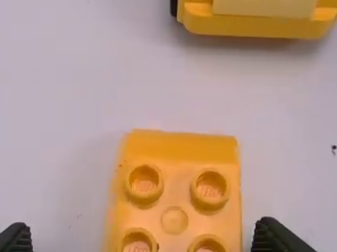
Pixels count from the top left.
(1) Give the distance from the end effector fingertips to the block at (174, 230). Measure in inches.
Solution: roughly 0.4 inches
